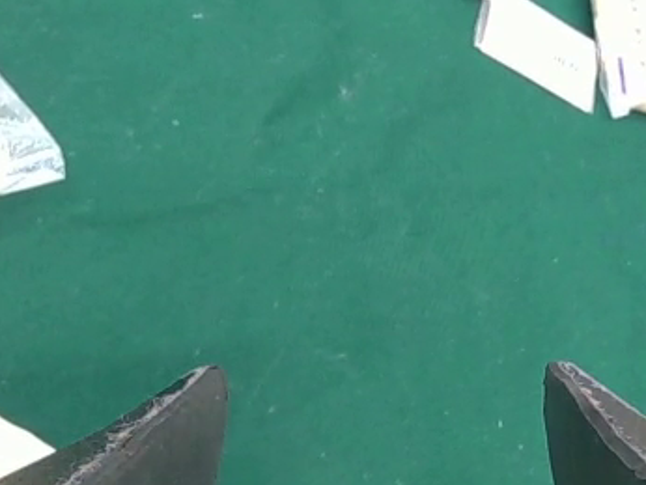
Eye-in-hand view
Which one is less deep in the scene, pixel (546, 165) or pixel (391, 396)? pixel (391, 396)
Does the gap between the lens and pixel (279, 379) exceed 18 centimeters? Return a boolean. true
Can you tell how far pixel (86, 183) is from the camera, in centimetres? 25.2
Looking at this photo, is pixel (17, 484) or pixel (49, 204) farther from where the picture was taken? pixel (49, 204)
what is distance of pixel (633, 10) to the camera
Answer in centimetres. 35.8
